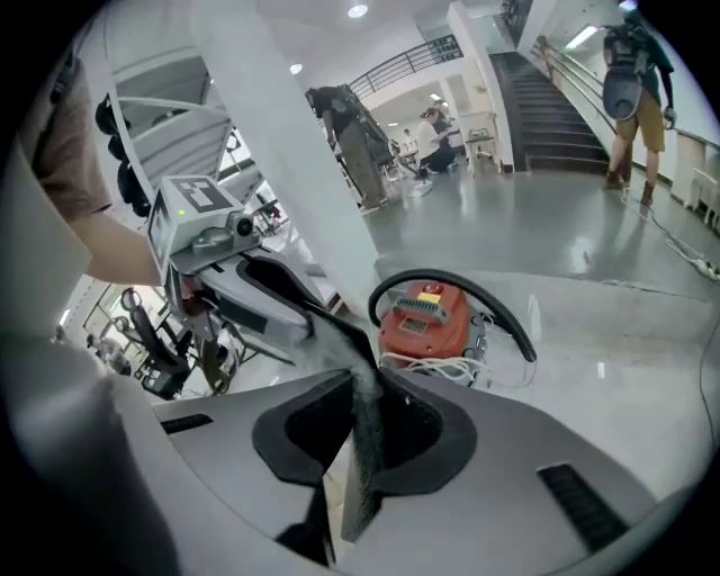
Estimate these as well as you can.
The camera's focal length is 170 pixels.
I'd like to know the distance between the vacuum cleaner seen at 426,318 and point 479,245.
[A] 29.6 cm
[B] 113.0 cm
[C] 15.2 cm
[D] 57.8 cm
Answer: [D] 57.8 cm
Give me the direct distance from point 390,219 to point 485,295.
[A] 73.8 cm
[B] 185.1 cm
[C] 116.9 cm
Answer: [C] 116.9 cm
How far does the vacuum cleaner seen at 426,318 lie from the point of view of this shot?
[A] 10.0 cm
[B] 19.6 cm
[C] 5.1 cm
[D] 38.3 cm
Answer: [D] 38.3 cm
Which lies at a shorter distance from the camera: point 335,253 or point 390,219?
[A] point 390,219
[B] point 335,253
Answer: [B] point 335,253
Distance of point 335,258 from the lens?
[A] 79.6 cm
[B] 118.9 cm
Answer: [A] 79.6 cm
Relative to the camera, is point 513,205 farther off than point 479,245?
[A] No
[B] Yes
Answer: [B] Yes
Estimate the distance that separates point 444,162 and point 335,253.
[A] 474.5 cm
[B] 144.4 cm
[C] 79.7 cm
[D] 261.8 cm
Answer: [D] 261.8 cm
